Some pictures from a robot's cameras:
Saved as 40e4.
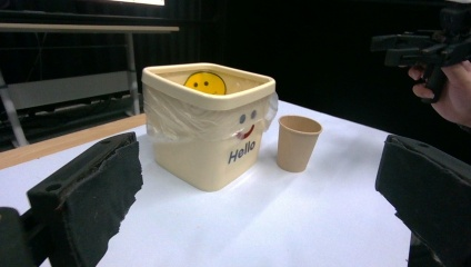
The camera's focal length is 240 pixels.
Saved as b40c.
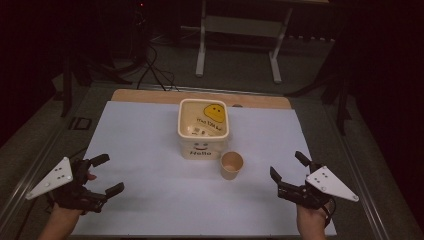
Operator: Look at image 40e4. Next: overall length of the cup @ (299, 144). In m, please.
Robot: 0.102 m.
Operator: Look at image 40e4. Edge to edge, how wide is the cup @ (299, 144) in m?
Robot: About 0.061 m, judging by the image.
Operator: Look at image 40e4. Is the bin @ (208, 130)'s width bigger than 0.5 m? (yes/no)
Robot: No.
